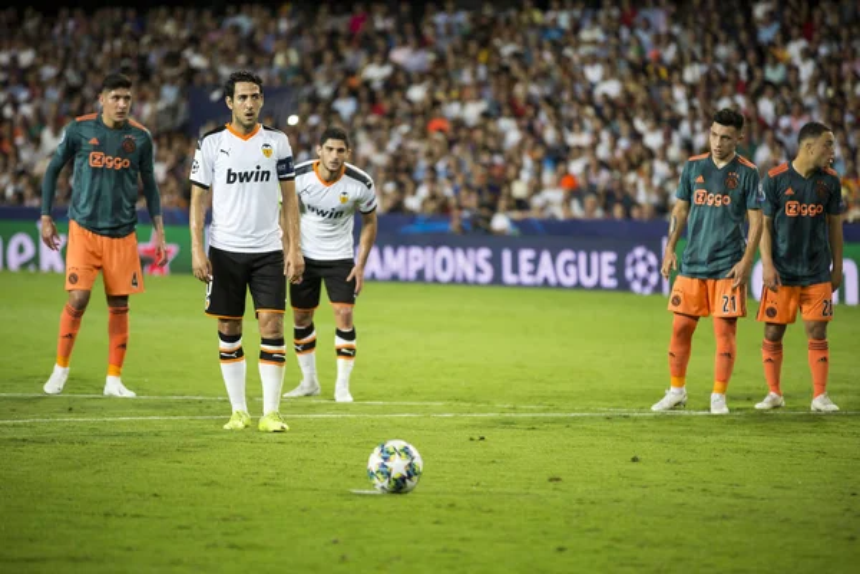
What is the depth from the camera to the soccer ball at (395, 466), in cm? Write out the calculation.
Opposite edges: (366, 466), (423, 466)
True size across the view ≈ 29.9 cm
Apparent size = 423 - 366 = 57 px
Focal length ≈ 2830 px
Distance from the camera = focal length · true size / apparent size = 2830 · 29.9 / 57 = 1484.5 cm
